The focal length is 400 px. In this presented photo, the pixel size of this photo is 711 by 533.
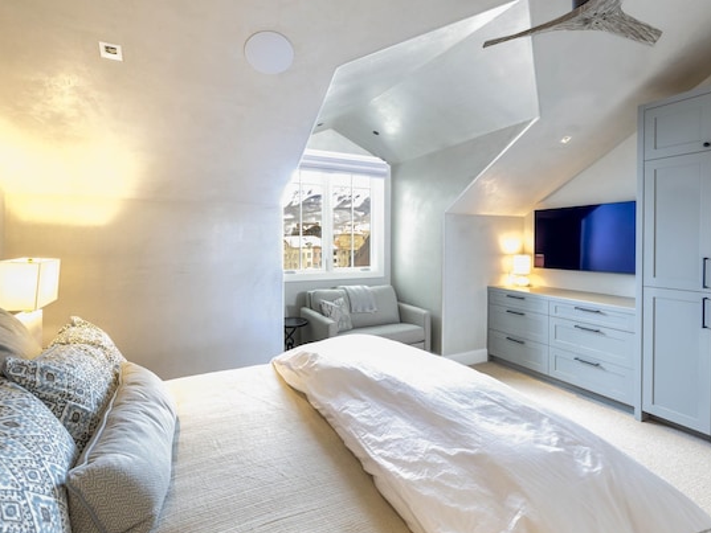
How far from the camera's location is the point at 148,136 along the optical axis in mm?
2523

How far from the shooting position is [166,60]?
2100 mm

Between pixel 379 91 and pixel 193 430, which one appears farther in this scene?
pixel 379 91

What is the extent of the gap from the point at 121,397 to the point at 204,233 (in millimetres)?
1982

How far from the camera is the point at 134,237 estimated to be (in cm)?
296

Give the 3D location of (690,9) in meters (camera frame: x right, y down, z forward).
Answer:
(2.06, -1.58, 2.28)

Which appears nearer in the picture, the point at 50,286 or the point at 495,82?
the point at 50,286

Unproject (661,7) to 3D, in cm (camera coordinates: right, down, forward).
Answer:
(183, -155, 224)

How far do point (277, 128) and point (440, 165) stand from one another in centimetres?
195

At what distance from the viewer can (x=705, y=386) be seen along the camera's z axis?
94.1 inches

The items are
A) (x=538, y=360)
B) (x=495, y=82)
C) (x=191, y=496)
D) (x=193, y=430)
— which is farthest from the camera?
(x=538, y=360)

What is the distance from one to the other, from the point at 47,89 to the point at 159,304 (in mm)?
1510

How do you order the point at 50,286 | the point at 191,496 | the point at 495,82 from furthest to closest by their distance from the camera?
the point at 495,82 → the point at 50,286 → the point at 191,496

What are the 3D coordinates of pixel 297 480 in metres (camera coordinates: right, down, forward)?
(-0.17, 0.62, 1.17)

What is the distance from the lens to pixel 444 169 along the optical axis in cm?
397

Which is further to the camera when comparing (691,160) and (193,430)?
(691,160)

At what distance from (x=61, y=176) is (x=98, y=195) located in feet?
0.77

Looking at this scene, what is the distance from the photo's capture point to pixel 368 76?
9.18 ft

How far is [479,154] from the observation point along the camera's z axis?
353 cm

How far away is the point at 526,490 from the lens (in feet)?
2.99

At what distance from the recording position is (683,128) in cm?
245

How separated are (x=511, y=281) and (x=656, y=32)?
2932 millimetres

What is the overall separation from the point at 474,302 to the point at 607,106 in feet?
7.10
